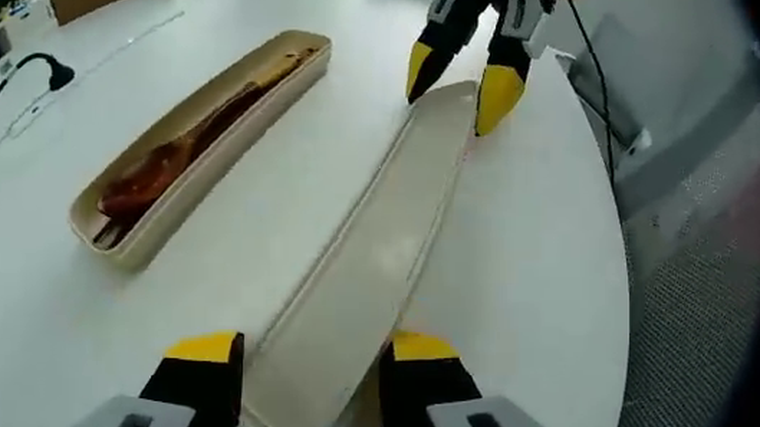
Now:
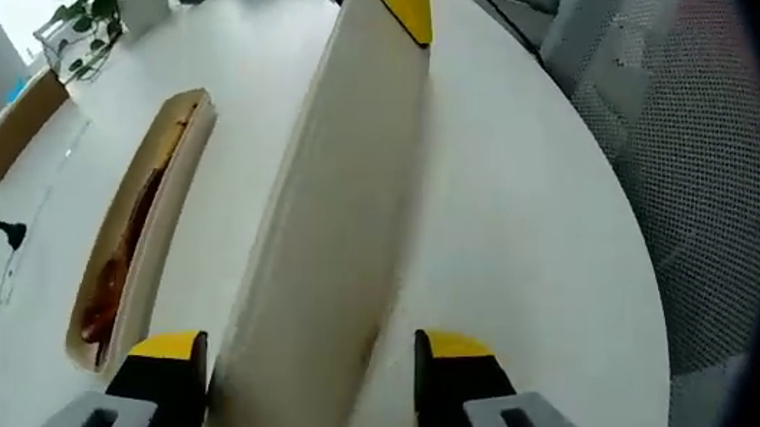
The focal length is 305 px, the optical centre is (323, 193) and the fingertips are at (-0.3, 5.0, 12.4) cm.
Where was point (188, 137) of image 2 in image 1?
[299, 75]
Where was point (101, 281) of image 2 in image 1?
[153, 156]
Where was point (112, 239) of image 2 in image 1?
[181, 124]
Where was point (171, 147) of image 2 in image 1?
[280, 74]
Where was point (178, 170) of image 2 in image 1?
[278, 99]
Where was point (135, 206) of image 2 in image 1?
[221, 107]
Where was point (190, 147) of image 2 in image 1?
[295, 85]
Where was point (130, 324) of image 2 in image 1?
[164, 215]
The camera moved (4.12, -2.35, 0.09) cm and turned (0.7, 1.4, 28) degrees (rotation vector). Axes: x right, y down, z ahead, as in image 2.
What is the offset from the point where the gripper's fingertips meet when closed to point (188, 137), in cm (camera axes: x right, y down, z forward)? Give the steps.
Match in image 1: (299, 75)
Lens distortion: too large to triangulate
Depth ≈ 21.2 cm
Right of the camera ≈ -10.2 cm
Down from the camera ≈ -4.3 cm
From the fingertips = (right, down, depth) − fingertips = (-10.2, -4.3, 21.2) − (-0.3, 5.0, 12.4) = (-9.9, -9.3, 8.8) cm
Between the fingers? no
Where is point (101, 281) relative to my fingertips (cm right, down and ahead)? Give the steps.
Match in image 1: (153, 156)
Lens distortion: too large to triangulate
Depth ≈ 14.8 cm
Right of the camera ≈ -14.0 cm
Down from the camera ≈ 5.5 cm
From the fingertips = (right, down, depth) − fingertips = (-14.0, 5.5, 14.8) − (-0.3, 5.0, 12.4) = (-13.7, 0.5, 2.4) cm
Between the fingers? no
